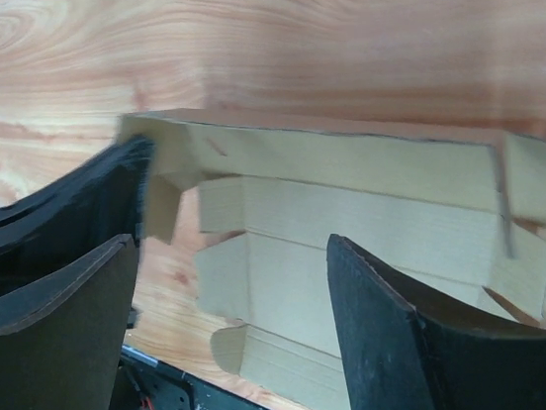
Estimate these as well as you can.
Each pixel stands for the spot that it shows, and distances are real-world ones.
The direct distance between the spot at pixel column 301, row 120 and the spot at pixel column 71, row 162 works out to 0.302 meters.
Of the spot at pixel column 263, row 152 and the spot at pixel column 71, row 162, the more distant from the viewpoint is the spot at pixel column 71, row 162.
The camera is separated from the spot at pixel column 218, row 81 by 0.323 meters.
The spot at pixel column 258, row 260 sits 0.355 meters from the camera.
The picture puts the spot at pixel column 62, row 332 at a depth of 0.082 meters.
The estimated depth of the spot at pixel column 193, row 278 from the camera is 0.402 meters.
In this image, the depth of the spot at pixel column 301, row 120 is roughly 0.261 meters.
